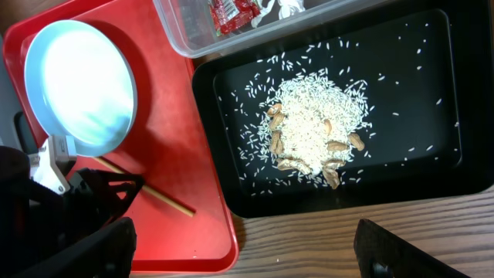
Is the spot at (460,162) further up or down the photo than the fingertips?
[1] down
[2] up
2
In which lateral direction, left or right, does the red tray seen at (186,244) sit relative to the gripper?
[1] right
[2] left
2
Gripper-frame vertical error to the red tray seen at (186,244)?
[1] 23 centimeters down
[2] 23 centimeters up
1
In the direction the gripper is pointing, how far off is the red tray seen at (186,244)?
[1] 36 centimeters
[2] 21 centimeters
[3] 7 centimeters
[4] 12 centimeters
2
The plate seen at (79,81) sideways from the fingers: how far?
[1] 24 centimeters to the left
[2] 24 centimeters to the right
1
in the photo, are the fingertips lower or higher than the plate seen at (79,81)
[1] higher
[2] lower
2
